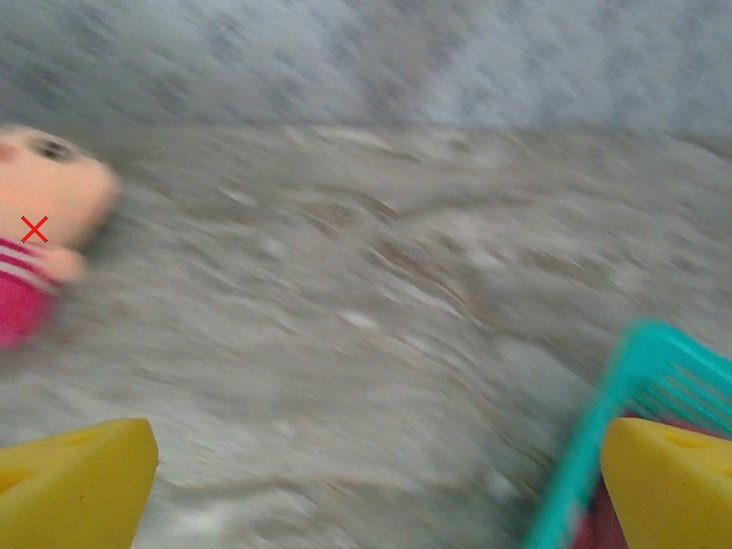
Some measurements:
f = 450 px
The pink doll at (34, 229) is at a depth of 32.7 cm.
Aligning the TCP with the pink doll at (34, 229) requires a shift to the left.
